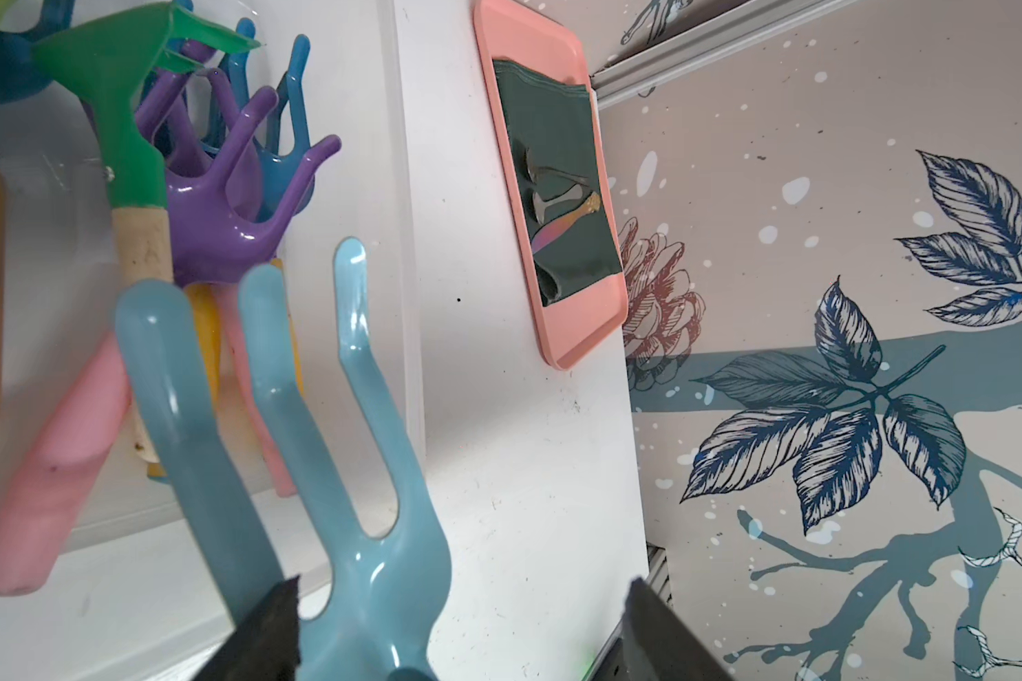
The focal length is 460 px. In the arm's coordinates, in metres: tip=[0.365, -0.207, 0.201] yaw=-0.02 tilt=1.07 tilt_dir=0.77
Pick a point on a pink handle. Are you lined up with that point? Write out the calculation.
Pink handle: at (7, 563)
Going straight down, the gripper lands at: (344, 569)
Gap right in the picture ~ -0.045 m
Gap up in the picture ~ -0.008 m
Picture right, in the arm's axes = (cos(yaw), sin(yaw)) = (cos(-0.02), sin(-0.02)) = (1.000, -0.020)
Picture up, in the arm's axes = (-sin(yaw), cos(yaw)) = (0.020, 1.000)
Move = gap right * picture right + gap up * picture up = -0.045 * (1.000, -0.020) + (-0.008) * (0.020, 1.000) = (-0.045, -0.007) m
New position = tip + move = (0.365, -0.207) + (-0.045, -0.007) = (0.320, -0.214) m
Distance to move = sqrt((-0.045)**2 + (-0.007)**2) = 0.046 m
Lined up (within 0.02 m)? 0.046 >= 0.02, so no
